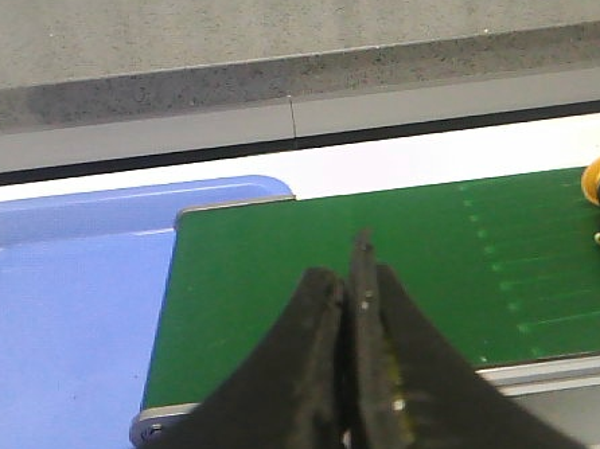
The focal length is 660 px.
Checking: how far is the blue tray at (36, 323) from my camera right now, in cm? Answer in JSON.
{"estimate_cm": 47.4}
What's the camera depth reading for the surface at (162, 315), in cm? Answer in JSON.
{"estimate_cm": 37.2}
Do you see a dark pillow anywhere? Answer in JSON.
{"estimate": false}
